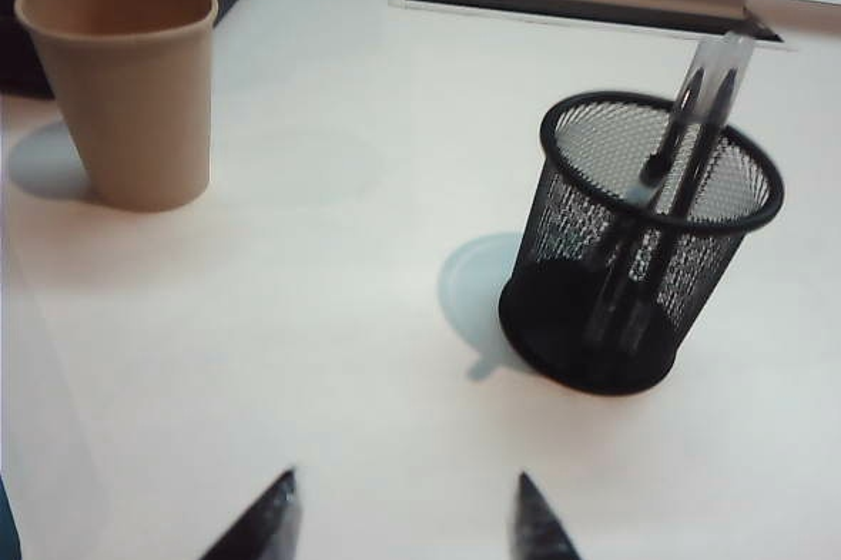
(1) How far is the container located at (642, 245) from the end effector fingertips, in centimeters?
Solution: 14.7cm
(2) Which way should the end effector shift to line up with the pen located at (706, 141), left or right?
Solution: Right
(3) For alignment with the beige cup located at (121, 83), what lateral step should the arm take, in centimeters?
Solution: Left 13.2cm
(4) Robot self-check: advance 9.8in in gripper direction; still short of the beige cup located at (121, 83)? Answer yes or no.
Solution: No
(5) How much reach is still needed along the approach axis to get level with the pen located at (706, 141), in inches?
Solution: 7.1in
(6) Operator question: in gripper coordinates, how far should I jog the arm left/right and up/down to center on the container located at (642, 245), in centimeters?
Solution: Right 6.7cm / down 2.9cm
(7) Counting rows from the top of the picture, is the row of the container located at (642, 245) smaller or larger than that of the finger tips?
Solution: Smaller
